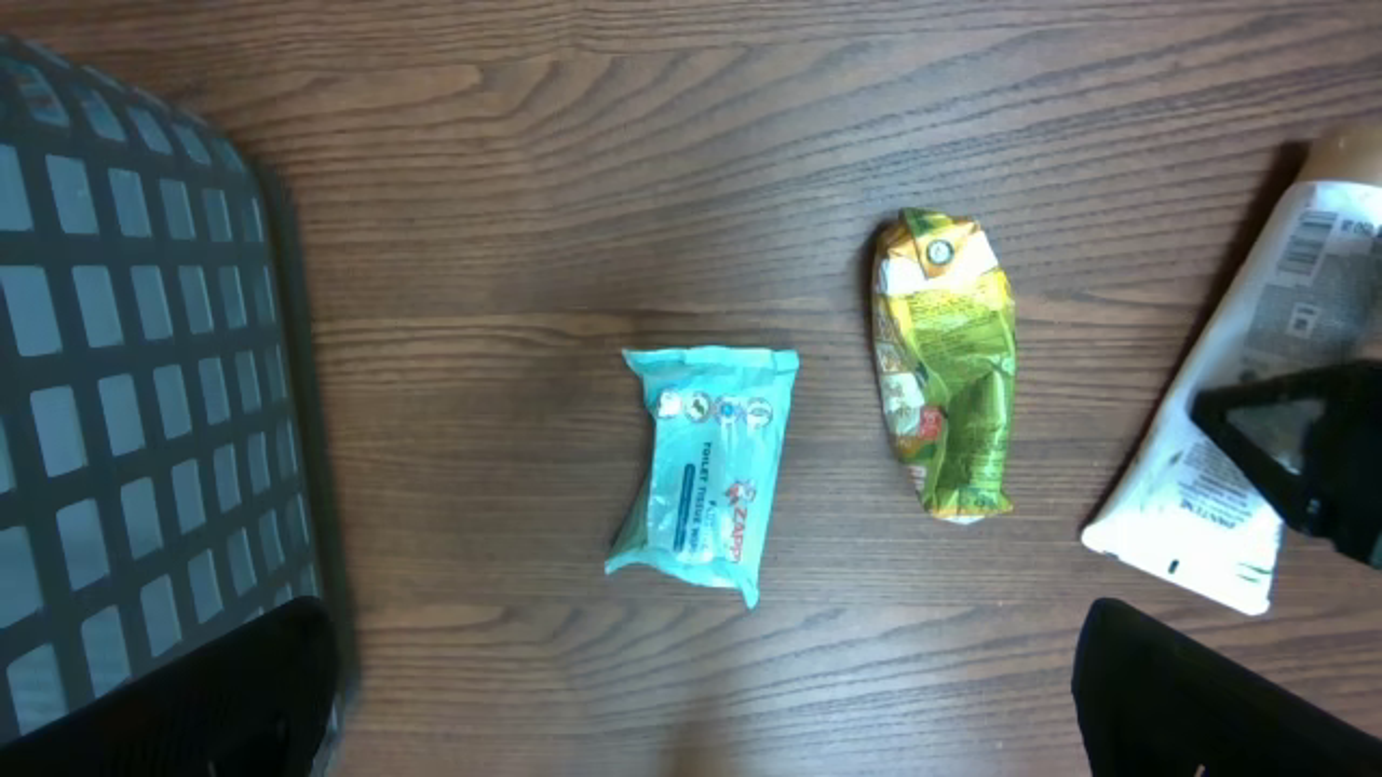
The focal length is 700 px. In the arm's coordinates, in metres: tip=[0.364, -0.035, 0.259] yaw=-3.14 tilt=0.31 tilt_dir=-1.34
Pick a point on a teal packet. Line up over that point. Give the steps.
Teal packet: at (717, 389)
Where the gripper would land: (727, 382)
Gap right in the image ≈ -0.005 m
Gap up in the image ≈ -0.003 m
Image right, in the arm's axes = (cos(yaw), sin(yaw)) = (cos(-3.14), sin(-3.14)) = (-1.000, -0.002)
Image up, in the arm's axes = (-sin(yaw), cos(yaw)) = (0.002, -1.000)
Move = gap right * image right + gap up * image up = -0.005 * (-1.000, -0.002) + (-0.003) * (0.002, -1.000) = (0.005, 0.003) m
Target = tip + move = (0.364, -0.035) + (0.005, 0.003) = (0.369, -0.032) m
Distance to move = sqrt(0.005^2 + 0.003^2) = 0.006 m
Already lined up (within 0.02 m)? 0.006 < 0.02, so yes
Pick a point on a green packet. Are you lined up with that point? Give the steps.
Green packet: at (942, 292)
Where the gripper would land: (727, 382)
Gap right in the image ≈ 0.089 m
Gap up in the image ≈ 0.045 m
Image right, in the arm's axes = (cos(yaw), sin(yaw)) = (cos(-3.14), sin(-3.14)) = (-1.000, -0.002)
Image up, in the arm's axes = (-sin(yaw), cos(yaw)) = (0.002, -1.000)
Move = gap right * image right + gap up * image up = 0.089 * (-1.000, -0.002) + 0.045 * (0.002, -1.000) = (-0.089, -0.045) m
Target = tip + move = (0.364, -0.035) + (-0.089, -0.045) = (0.275, -0.080) m
Distance to move = sqrt((-0.089)^2 + (-0.045)^2) = 0.100 m
Lined up (within 0.02 m)? 0.100 >= 0.02, so no
